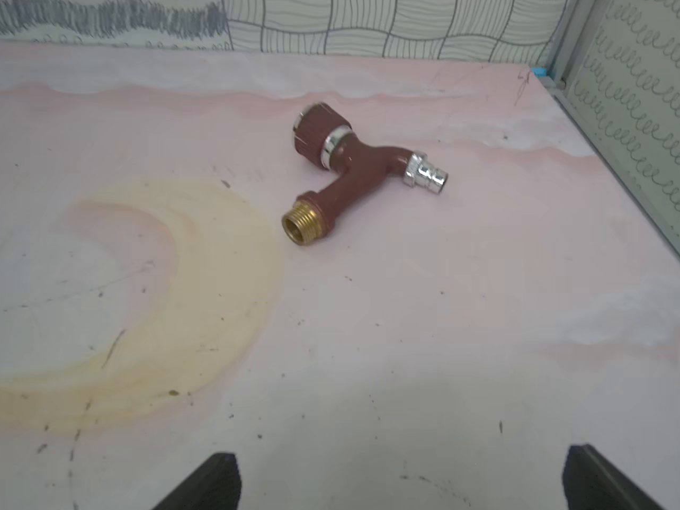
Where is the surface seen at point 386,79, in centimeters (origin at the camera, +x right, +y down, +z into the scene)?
(5.0, -16.5, 36.0)

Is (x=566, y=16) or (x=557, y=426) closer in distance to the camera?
(x=557, y=426)

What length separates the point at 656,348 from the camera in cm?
17.8

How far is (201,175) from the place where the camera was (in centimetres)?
26.9

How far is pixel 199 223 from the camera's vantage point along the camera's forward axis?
9.45 inches

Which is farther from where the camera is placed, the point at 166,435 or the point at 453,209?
the point at 453,209

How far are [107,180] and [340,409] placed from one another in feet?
0.695

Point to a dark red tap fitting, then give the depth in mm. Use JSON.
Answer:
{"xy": [350, 174], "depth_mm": 236}

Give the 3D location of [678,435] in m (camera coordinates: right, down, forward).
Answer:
(0.169, 0.084, 0.150)

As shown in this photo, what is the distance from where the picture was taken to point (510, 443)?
0.502ft

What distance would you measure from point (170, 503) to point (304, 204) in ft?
0.524

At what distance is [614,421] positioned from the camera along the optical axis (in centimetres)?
15.5

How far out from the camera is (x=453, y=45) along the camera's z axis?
419 mm

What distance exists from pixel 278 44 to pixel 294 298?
0.324m

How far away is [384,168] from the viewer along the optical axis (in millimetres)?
243

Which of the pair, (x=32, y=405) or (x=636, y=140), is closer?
(x=32, y=405)

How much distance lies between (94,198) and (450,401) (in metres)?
0.245

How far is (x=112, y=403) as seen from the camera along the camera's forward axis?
6.84 inches
